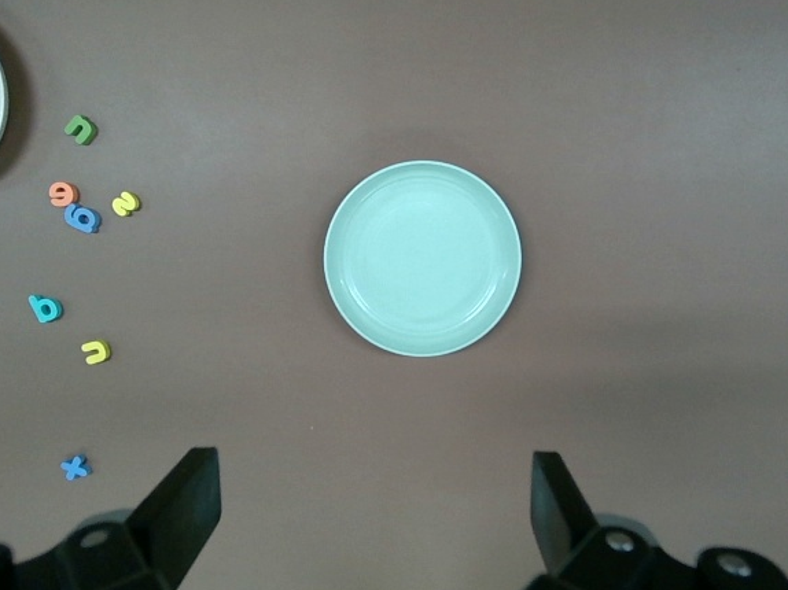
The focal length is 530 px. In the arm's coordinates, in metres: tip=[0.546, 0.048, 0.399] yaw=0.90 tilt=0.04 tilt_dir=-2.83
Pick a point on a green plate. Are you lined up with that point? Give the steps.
Green plate: pixel (422, 250)
Spot straight below the gripper: (412, 290)
Offset right in the image ≈ 0.010 m
Offset up in the image ≈ 0.042 m
Image right, in the arm's axes = (cos(yaw), sin(yaw)) = (cos(0.90), sin(0.90)) = (0.622, 0.783)
Image up, in the arm's axes = (-sin(yaw), cos(yaw)) = (-0.783, 0.622)
Move = offset right × image right + offset up × image up = 0.010 × (0.622, 0.783) + 0.042 × (-0.783, 0.622) = (-0.027, 0.034) m
New position = tip + move = (0.546, 0.048) + (-0.027, 0.034) = (0.519, 0.082) m
Distance to move = √((-0.027)² + 0.034²) = 0.043 m
Lined up (within 0.02 m)? 0.043 ≥ 0.02, so no
